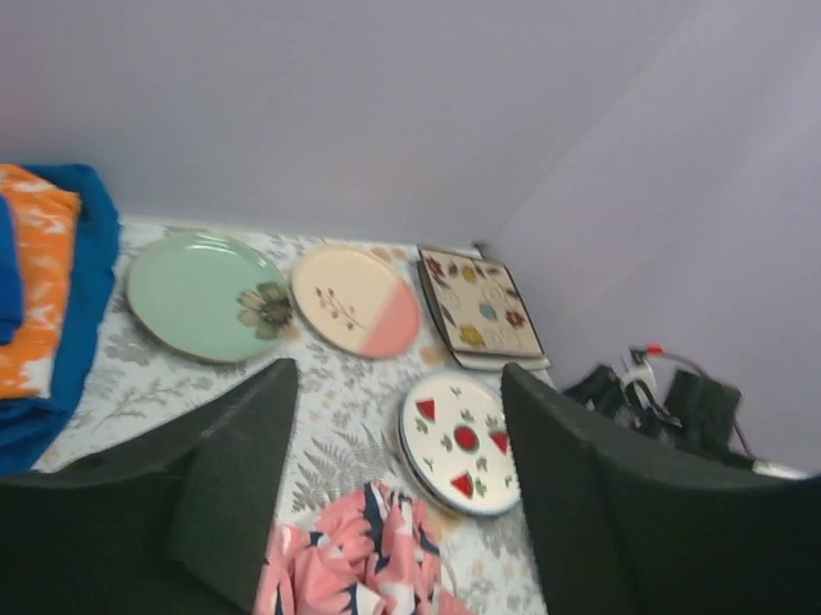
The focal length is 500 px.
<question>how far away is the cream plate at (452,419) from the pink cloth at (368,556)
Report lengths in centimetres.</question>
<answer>It comes to 24.0cm.</answer>
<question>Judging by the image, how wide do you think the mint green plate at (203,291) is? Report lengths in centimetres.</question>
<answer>Roughly 18.8cm.</answer>
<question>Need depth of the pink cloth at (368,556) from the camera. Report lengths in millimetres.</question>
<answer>Close to 498mm.</answer>
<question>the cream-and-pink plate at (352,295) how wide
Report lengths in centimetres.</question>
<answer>About 20.6cm.</answer>
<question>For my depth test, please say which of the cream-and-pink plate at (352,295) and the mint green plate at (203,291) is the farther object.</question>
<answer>It would be the cream-and-pink plate.</answer>
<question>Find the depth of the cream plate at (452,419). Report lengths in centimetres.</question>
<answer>69.3cm or so.</answer>
